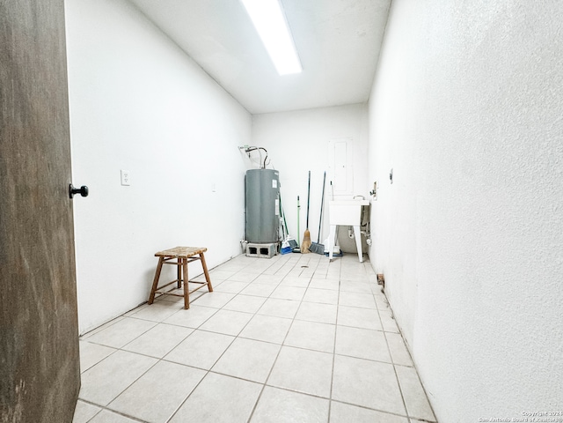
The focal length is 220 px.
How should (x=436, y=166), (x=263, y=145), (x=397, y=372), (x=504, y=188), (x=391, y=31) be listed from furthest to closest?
1. (x=263, y=145)
2. (x=391, y=31)
3. (x=397, y=372)
4. (x=436, y=166)
5. (x=504, y=188)

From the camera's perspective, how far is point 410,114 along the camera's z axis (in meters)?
1.31

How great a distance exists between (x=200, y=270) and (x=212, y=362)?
1563mm

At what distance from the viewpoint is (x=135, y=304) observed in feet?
6.15

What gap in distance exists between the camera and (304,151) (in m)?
4.09

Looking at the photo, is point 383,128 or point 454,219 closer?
point 454,219

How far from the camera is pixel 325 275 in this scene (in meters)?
2.71

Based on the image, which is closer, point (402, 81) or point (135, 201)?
point (402, 81)

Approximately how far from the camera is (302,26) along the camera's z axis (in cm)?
209

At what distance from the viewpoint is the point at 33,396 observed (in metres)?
0.62

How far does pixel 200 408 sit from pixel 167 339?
2.02ft

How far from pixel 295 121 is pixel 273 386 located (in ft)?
12.9

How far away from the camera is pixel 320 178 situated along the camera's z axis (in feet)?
13.3

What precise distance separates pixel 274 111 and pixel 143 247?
3.29 m

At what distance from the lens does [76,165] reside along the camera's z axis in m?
1.45

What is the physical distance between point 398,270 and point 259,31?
7.94 ft

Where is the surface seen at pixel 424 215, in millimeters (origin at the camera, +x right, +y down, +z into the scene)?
(673, 19, 1056)

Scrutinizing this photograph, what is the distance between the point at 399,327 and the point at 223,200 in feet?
8.43

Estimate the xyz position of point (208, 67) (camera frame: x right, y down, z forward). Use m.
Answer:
(-0.90, -1.77, 2.75)

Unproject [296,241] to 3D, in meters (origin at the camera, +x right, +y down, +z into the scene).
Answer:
(0.28, 0.56, 4.14)

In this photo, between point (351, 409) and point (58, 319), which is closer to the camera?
point (58, 319)

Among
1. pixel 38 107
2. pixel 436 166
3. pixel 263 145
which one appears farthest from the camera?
pixel 263 145

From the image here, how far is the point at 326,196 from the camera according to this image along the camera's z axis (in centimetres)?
405
